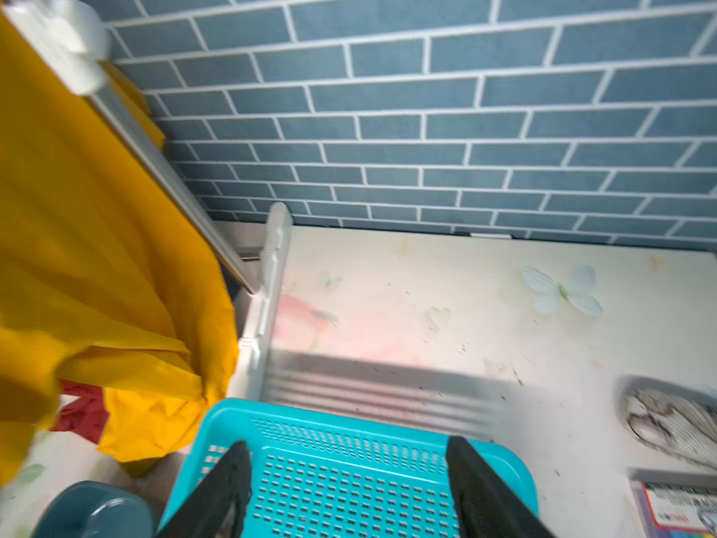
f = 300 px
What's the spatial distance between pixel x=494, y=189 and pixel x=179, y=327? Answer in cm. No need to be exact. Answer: Approximately 52 cm
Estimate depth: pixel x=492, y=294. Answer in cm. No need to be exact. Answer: Approximately 49 cm
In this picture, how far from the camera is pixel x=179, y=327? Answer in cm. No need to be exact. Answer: Approximately 44 cm
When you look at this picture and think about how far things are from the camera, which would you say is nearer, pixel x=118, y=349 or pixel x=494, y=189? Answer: Pixel x=118, y=349
